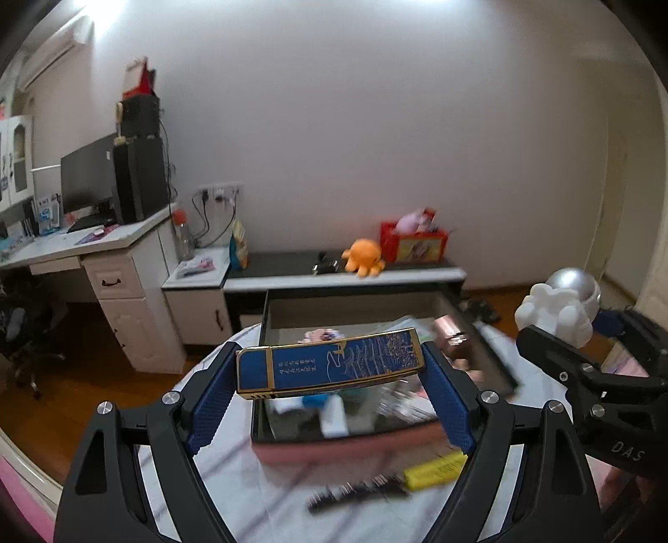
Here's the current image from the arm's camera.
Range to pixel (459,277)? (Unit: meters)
1.167 meters
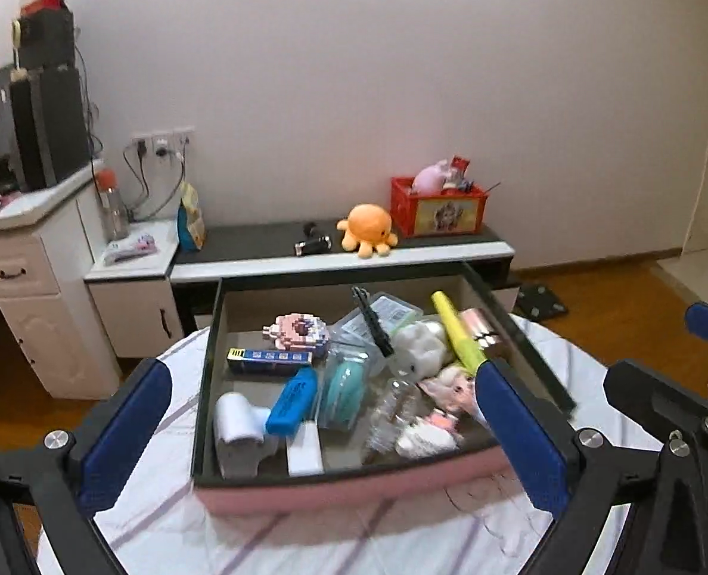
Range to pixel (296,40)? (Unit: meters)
1.031 meters
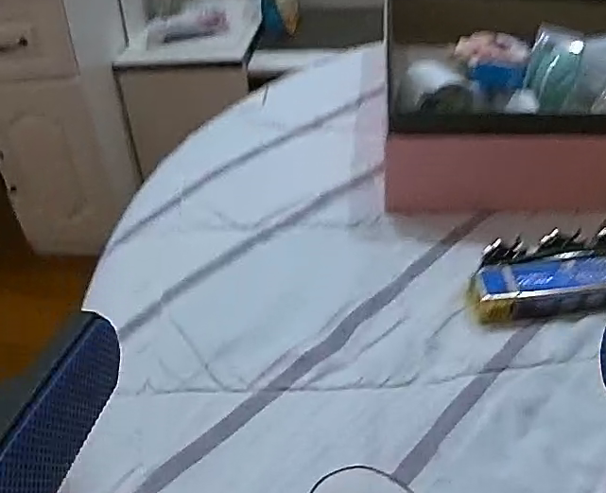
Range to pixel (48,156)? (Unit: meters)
1.165 meters
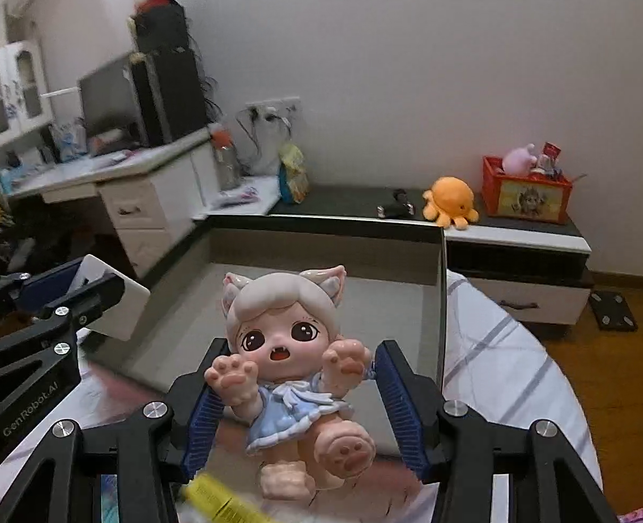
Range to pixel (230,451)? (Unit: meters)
0.197 meters
